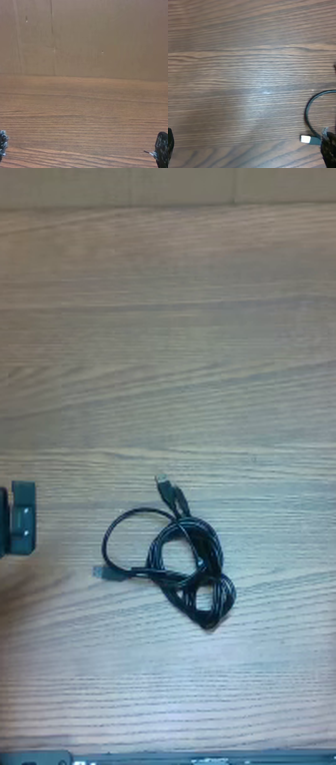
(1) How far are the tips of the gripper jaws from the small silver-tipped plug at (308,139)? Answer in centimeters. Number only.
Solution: 18.4
